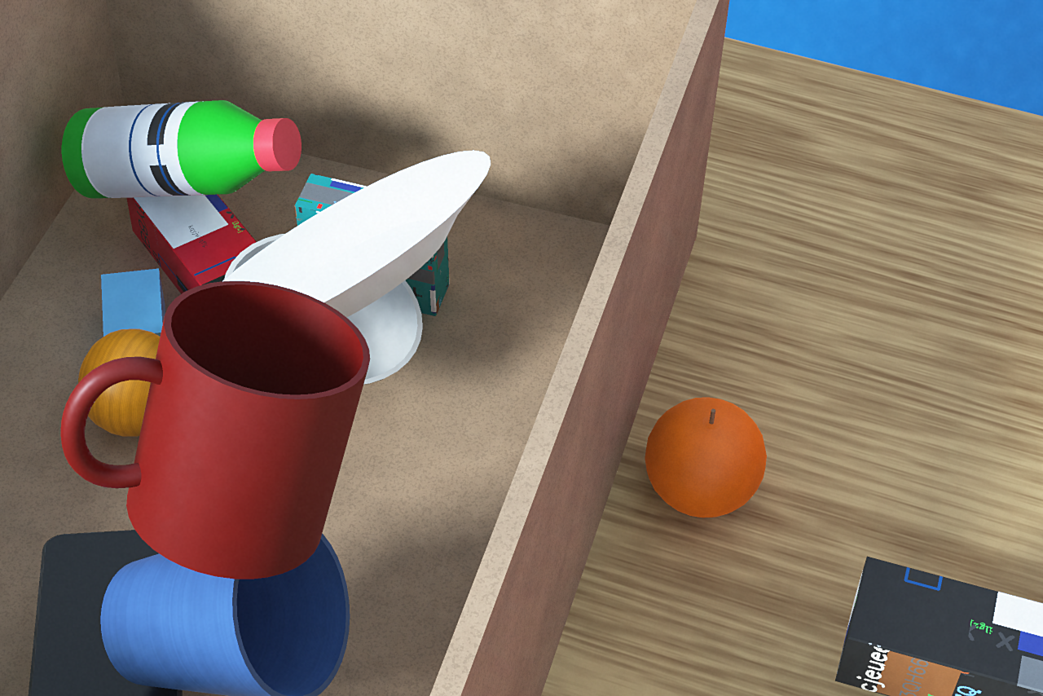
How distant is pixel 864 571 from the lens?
2.932ft

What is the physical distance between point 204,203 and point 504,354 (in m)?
0.21

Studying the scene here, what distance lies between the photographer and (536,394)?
3.579 ft

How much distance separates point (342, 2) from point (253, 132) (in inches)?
4.25

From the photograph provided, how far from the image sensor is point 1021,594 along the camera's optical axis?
101.2 cm

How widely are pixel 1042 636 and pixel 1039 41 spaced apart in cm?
181.7

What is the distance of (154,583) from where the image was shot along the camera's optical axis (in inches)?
33.52

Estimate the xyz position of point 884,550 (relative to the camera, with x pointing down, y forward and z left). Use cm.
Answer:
(11.2, 102.8, -20.0)

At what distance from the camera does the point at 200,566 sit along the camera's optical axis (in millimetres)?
796

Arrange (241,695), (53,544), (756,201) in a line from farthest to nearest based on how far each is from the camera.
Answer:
(756,201)
(53,544)
(241,695)

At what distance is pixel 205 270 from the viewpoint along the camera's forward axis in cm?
109.7

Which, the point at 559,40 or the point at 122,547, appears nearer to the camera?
the point at 122,547

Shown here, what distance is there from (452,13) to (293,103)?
0.479 feet

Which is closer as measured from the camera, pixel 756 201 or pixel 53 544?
pixel 53 544

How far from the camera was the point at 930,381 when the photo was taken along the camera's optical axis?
3.641ft

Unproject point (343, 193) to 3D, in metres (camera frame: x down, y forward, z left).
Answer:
(-0.090, 1.090, 0.104)

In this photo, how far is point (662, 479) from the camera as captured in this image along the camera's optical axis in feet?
3.31

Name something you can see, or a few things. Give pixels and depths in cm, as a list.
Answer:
- bottle (173, 149): 106.9 cm
- plate (371, 235): 102.3 cm
